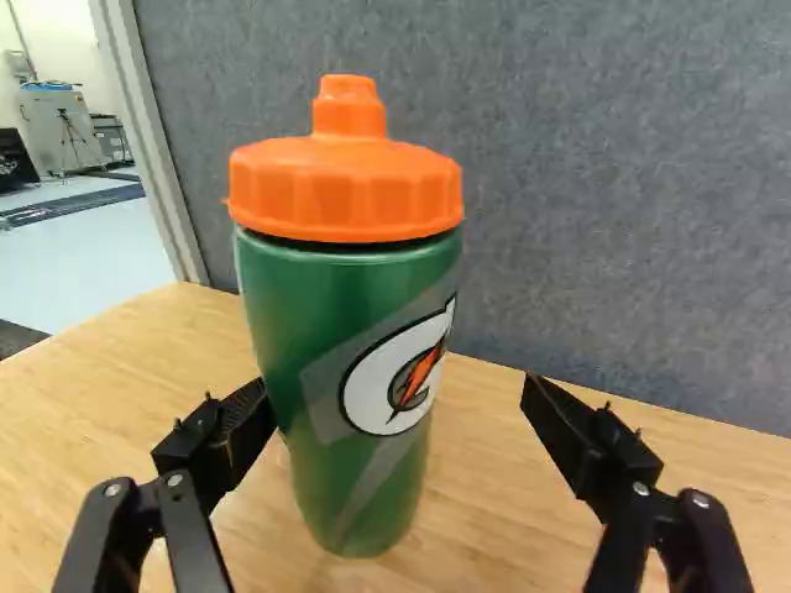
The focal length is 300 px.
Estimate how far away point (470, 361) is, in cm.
31.7
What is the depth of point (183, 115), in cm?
31.1
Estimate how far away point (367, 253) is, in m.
0.07
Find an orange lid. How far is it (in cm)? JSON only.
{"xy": [341, 184], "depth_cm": 6.5}
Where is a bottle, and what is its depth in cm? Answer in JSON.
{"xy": [347, 215], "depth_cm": 6.8}
